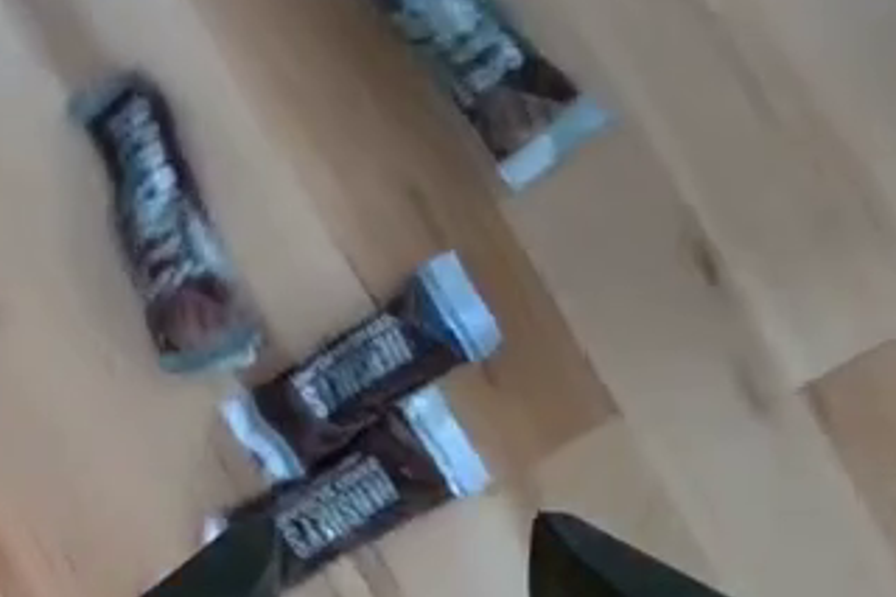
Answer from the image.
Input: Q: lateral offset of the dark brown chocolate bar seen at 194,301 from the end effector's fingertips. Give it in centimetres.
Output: 4.9 centimetres left
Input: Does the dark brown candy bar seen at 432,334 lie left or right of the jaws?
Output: right
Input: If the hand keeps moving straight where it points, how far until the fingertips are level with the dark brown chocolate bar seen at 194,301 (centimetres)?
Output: 14.8 centimetres
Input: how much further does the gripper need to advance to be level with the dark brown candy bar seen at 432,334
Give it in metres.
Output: 0.137 metres
